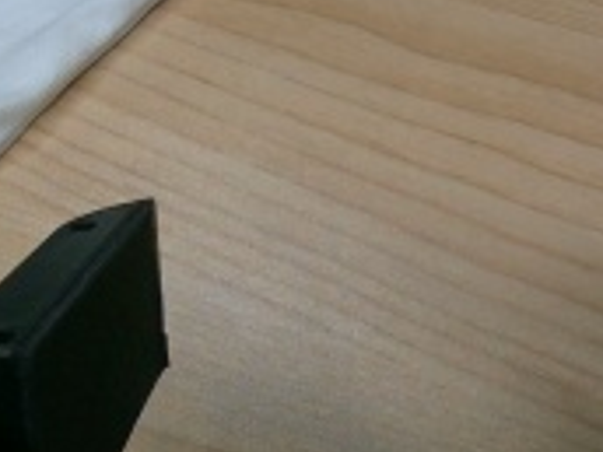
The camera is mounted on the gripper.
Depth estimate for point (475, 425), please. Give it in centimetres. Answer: 11.2 centimetres
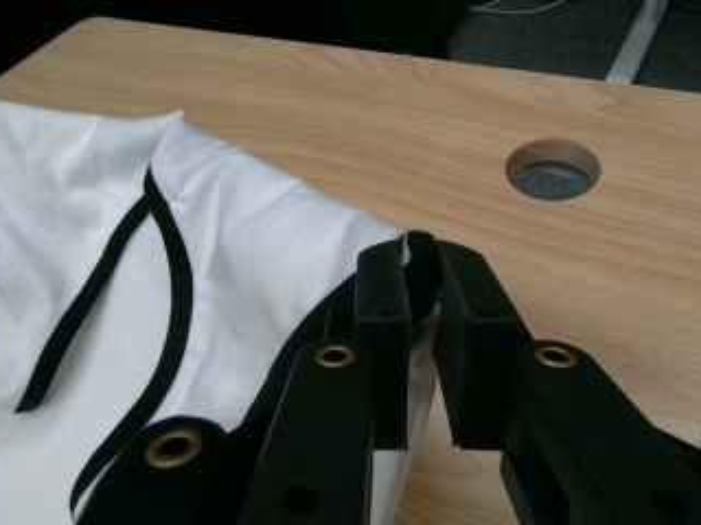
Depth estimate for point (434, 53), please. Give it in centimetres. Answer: 151.8 centimetres
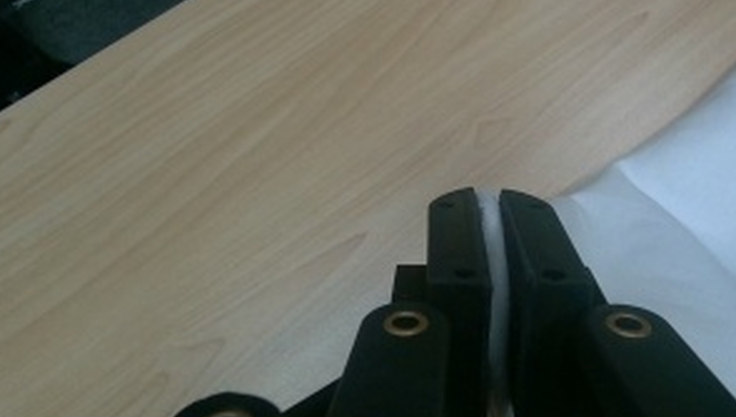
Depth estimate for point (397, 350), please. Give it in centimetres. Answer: 6.6 centimetres
